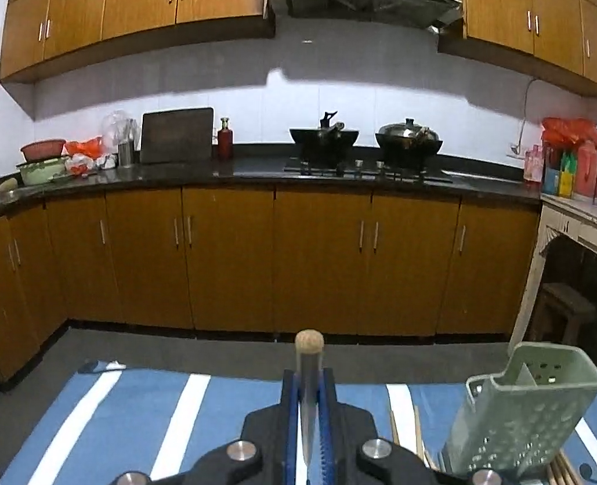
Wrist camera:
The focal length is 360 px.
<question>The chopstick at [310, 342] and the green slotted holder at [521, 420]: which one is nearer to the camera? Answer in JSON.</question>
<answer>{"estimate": "chopstick"}</answer>
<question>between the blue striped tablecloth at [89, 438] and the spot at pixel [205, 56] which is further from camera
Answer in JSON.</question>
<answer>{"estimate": "spot at pixel [205, 56]"}</answer>
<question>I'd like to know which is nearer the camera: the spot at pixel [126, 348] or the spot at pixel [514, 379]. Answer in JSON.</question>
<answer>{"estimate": "spot at pixel [514, 379]"}</answer>
